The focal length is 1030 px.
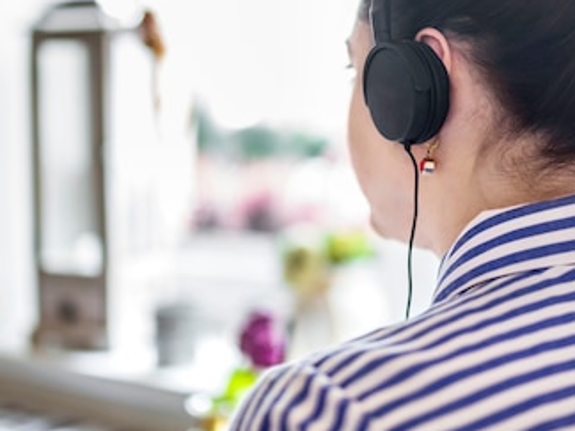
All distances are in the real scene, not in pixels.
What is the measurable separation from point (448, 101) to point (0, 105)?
148cm

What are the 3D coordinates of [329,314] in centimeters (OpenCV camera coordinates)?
(6, 15, 157)

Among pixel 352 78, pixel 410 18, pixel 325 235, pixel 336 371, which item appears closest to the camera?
pixel 336 371

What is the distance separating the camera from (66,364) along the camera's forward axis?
191 centimetres

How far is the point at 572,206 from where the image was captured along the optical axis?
2.29 ft

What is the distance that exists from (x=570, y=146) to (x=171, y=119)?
1.21 meters

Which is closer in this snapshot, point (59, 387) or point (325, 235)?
point (325, 235)

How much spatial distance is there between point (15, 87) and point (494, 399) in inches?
65.6

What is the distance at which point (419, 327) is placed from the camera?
634 millimetres

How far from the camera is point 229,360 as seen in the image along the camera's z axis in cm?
192

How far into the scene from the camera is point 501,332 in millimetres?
616

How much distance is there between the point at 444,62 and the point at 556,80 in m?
0.08

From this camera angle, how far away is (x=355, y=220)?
6.26 feet

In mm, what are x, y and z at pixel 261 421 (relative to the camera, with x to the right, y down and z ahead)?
(-15, 121, 610)

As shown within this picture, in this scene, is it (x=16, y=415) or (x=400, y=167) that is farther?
(x=16, y=415)

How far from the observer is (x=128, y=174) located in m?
1.93

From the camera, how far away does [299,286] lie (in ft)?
5.20

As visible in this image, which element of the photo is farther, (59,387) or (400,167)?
(59,387)

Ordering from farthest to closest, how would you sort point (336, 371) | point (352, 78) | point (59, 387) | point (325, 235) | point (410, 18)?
point (59, 387)
point (325, 235)
point (352, 78)
point (410, 18)
point (336, 371)

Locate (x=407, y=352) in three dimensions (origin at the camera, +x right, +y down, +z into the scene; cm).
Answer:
(7, 8, 61)

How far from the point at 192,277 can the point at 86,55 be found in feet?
1.81

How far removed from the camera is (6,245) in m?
2.11
